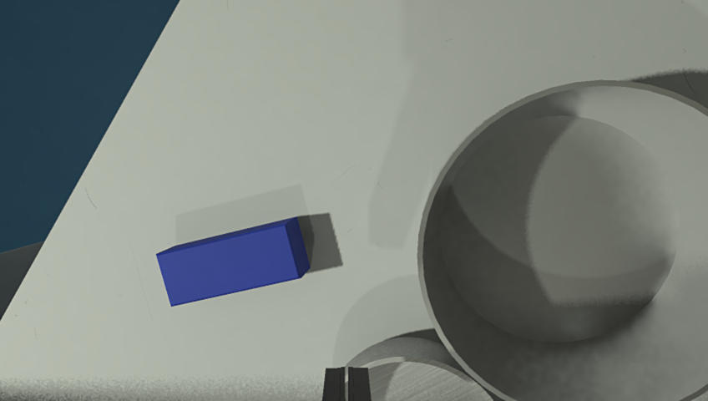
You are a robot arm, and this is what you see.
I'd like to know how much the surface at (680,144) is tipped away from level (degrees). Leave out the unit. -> 79
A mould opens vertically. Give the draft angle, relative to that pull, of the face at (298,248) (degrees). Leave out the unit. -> 0
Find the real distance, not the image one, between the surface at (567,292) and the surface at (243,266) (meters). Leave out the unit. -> 0.123
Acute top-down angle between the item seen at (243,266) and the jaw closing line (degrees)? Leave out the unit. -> 15
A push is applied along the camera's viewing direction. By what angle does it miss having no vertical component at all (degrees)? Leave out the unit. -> 80
